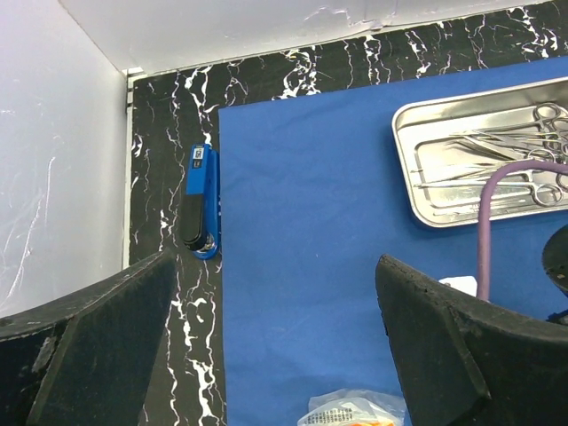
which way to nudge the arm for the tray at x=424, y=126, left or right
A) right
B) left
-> A) right
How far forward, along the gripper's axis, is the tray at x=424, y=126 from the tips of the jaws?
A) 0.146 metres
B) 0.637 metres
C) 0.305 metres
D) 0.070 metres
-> C) 0.305 metres
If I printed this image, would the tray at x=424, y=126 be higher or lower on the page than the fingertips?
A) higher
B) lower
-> A) higher
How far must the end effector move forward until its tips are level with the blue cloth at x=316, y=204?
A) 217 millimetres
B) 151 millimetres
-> A) 217 millimetres
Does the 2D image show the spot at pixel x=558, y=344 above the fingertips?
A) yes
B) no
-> B) no
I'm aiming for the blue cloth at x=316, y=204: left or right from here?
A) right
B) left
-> A) right
